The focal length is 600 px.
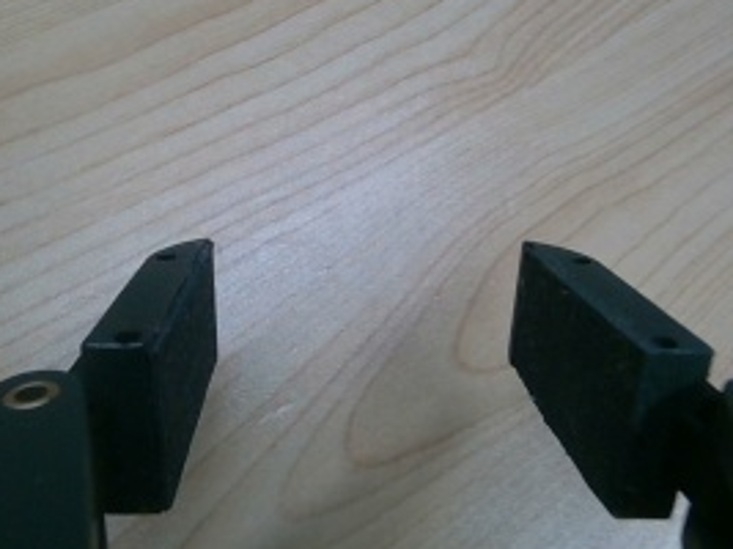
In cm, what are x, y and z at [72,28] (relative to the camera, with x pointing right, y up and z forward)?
(-7.7, 6.4, 14.6)

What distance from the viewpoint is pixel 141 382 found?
0.068 m

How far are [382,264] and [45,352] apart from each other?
0.070 metres

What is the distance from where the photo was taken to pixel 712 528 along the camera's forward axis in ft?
0.224

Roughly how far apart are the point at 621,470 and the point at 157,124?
11.7 cm

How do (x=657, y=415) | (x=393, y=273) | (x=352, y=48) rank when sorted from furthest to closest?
(x=352, y=48)
(x=393, y=273)
(x=657, y=415)

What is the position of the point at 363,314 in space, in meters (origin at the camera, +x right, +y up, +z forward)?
(-0.001, -0.008, 0.125)

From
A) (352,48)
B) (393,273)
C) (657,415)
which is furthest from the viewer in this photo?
(352,48)

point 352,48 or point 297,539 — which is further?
point 352,48

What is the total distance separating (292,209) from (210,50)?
0.053 metres

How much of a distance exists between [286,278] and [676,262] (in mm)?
91

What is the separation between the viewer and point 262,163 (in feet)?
0.450

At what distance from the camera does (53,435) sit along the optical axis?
0.190 feet

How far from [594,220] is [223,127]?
0.300 ft

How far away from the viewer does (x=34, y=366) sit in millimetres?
107

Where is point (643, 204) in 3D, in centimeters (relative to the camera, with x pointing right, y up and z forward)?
(6.7, 1.7, 15.2)

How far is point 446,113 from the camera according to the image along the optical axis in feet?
0.507

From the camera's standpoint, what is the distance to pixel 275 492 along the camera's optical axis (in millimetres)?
106

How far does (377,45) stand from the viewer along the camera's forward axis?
0.531 ft

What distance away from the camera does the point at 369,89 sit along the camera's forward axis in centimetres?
15.4

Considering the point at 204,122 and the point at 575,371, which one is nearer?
the point at 575,371

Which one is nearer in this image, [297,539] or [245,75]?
[297,539]

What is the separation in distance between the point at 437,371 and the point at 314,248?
0.037m
